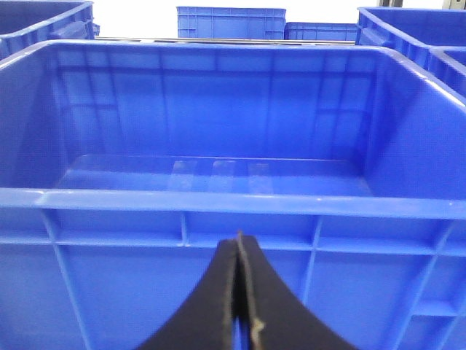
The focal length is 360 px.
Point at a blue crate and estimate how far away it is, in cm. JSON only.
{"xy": [198, 22], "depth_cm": 141.5}
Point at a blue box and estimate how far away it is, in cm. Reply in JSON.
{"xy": [423, 29], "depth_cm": 72.9}
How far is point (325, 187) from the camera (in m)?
0.466
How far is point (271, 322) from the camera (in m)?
0.069
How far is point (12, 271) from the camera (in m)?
0.203
